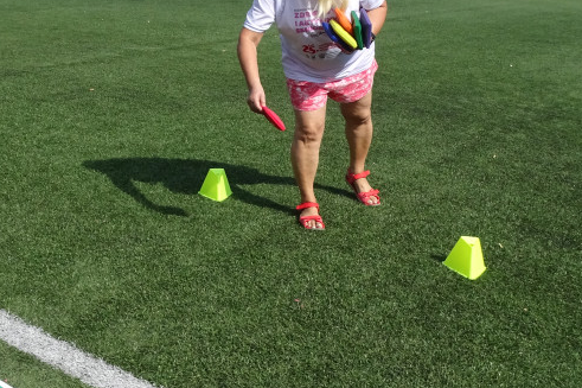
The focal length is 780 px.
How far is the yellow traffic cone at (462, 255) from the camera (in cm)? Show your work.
Endpoints: (478, 238), (455, 272)
Real size ≈ 20.9 cm
Size in pixels = √((478 - 455)² + (272 - 238)²) = 41 px
Distance = focal length × real size / size in pixels = 780 × 20.9 / 41 = 397.6 cm
